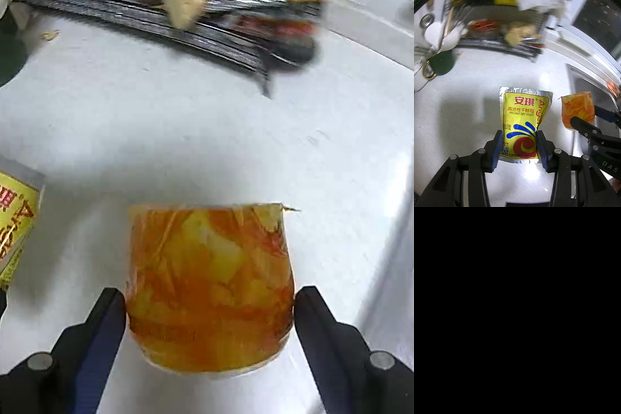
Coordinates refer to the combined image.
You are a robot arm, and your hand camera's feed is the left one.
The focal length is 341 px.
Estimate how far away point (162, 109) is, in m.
0.27
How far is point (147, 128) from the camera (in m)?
0.26
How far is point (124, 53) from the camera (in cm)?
30.1
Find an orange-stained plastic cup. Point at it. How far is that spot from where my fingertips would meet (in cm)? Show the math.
Where the fingertips would meet: at (213, 297), depth ≈ 12.9 cm
Orange-stained plastic cup: at (209, 288), depth ≈ 8.4 cm
Forward = object depth − fingertip depth = 8.4 − 12.9 = -4.5 cm
Right of the fingertips ≈ -0.2 cm
Down from the fingertips ≈ -1.5 cm
Distance = √(forward² + right² + down²) = √((-4.5)² + (-0.2)² + (-1.5)²) = 4.7 cm
